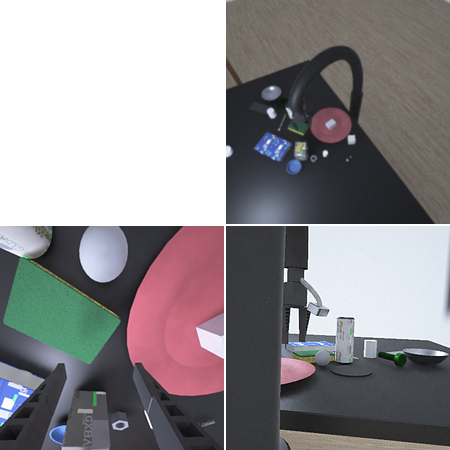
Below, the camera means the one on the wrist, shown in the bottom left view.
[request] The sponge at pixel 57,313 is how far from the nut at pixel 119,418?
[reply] 230 millimeters
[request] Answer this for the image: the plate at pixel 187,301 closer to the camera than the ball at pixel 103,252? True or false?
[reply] false
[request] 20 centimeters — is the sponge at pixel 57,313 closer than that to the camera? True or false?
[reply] true
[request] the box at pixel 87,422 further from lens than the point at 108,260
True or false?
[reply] true
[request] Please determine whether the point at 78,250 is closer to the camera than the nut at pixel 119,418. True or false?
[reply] true
